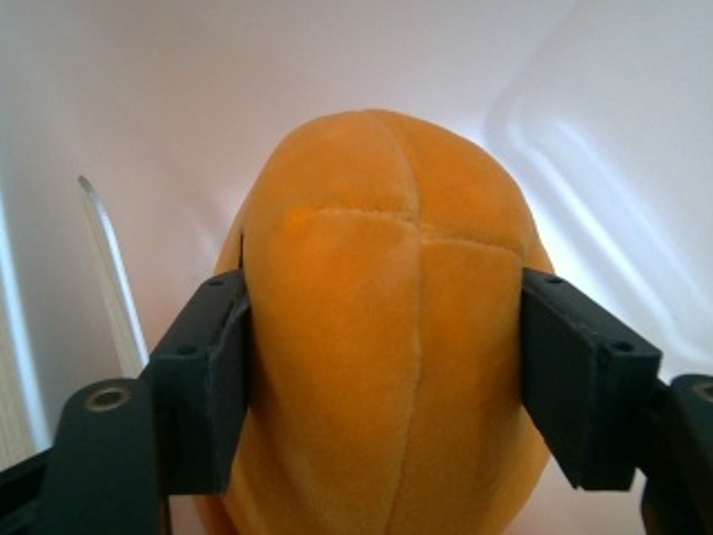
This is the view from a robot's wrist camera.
[INFO] measured depth of point (114, 45): 14.2 centimetres.
[INFO] camera range to the plush ball at (391, 335): 7.6 centimetres.
[INFO] point (495, 230) distance to camera: 8.8 centimetres.
[INFO] less depth (point (491, 355) vs point (399, 54)): Point (491, 355).
[INFO] distance camera to point (411, 232): 8.1 centimetres.
